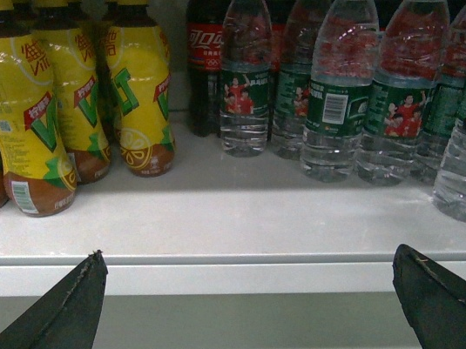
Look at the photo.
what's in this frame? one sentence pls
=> A gripper's two dark jaws face a white shelf stocked with bottled drinks, some in yellow wrappers and some clear with green labels.
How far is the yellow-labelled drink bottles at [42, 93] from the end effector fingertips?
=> About 276 mm.
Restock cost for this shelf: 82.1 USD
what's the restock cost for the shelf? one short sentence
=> The restock cost is 82.1 USD.
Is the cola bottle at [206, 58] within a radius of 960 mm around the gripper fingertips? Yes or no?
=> Yes.
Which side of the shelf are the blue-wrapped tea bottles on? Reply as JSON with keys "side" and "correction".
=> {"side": "left", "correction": "the wrapped bottles on the left are yellow, not blue"}
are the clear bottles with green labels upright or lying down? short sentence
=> They are standing upright.
